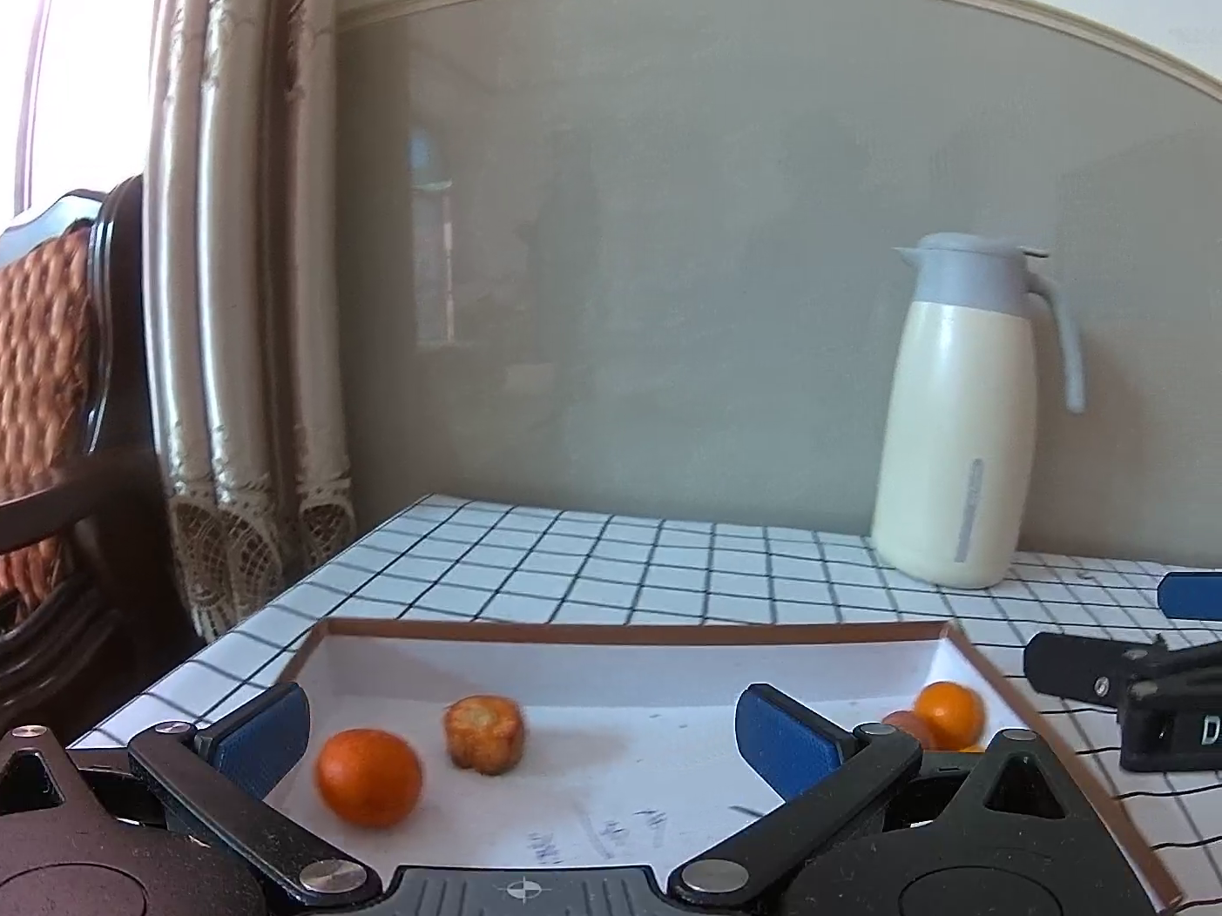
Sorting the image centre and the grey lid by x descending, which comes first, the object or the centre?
The object
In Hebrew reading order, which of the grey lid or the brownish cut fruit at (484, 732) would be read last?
The brownish cut fruit
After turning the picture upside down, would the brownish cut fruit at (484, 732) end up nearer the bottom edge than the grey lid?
No
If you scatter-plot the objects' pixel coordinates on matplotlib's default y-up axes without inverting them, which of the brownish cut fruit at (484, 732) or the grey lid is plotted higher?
The brownish cut fruit
